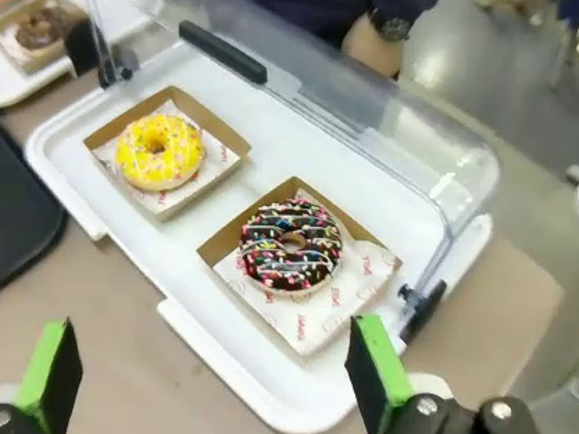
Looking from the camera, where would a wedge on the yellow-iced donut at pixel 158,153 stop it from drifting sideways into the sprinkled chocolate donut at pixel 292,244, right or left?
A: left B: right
B
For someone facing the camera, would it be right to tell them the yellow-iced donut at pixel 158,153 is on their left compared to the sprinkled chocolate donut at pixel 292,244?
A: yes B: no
B
